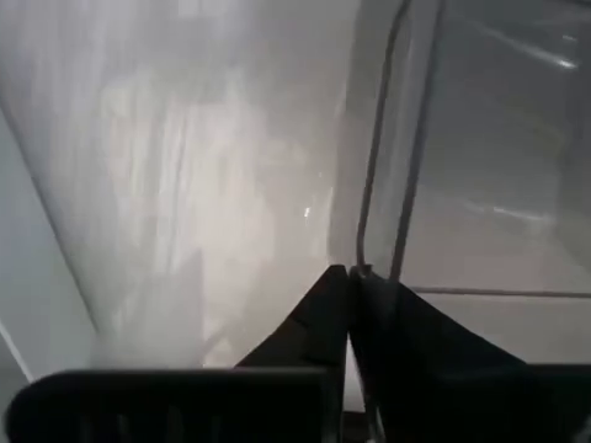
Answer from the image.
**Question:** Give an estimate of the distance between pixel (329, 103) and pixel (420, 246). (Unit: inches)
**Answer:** Estimated: 3.5 inches.

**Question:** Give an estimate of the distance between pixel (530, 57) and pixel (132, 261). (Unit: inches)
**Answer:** Estimated: 8.2 inches.

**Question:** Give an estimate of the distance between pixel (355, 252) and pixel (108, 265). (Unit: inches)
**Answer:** Estimated: 4.9 inches.

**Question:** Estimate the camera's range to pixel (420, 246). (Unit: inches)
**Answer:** Depth: 8.2 inches.

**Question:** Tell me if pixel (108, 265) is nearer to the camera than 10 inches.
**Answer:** Yes

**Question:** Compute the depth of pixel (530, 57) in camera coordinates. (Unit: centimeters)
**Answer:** Estimated at 16.2 centimeters.

